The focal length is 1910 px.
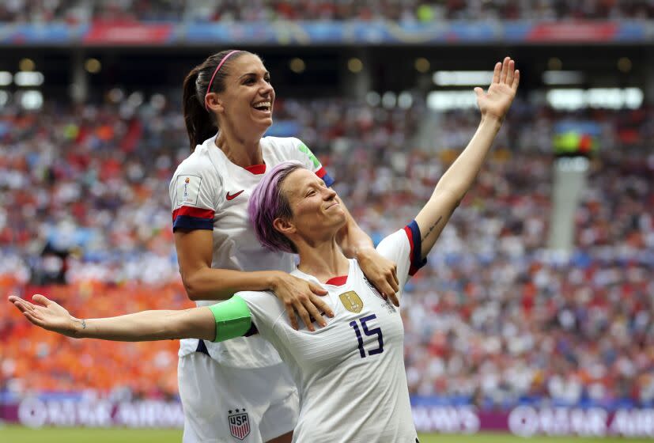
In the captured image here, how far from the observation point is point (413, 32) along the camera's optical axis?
188 ft

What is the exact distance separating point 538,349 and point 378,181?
12.5 m

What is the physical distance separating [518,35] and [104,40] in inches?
495

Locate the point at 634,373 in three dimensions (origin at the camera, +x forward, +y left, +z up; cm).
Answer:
(3716, -598, -296)

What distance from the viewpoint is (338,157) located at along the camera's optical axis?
52.3 m

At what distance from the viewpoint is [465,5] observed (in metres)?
58.6

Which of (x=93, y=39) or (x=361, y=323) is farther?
(x=93, y=39)

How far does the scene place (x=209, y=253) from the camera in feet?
28.7

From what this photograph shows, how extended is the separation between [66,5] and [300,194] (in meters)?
52.6

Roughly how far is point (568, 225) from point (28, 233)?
14.0 m

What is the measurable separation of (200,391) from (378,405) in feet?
7.88

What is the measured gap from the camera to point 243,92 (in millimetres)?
9094

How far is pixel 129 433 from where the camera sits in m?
37.3

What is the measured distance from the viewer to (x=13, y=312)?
139ft

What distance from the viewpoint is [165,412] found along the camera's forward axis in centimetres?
3856

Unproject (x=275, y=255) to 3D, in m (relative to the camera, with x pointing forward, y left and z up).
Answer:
(9.24, 0.25, -0.16)

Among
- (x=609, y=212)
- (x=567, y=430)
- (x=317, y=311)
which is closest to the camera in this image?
(x=317, y=311)

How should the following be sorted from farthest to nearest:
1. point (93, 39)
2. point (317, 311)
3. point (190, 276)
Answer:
1. point (93, 39)
2. point (190, 276)
3. point (317, 311)

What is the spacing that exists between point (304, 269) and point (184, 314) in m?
0.77

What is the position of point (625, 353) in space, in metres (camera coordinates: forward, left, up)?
(38.03, -5.93, -2.62)

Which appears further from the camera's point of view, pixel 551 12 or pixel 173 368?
pixel 551 12

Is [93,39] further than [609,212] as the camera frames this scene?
Yes

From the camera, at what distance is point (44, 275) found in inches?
1690
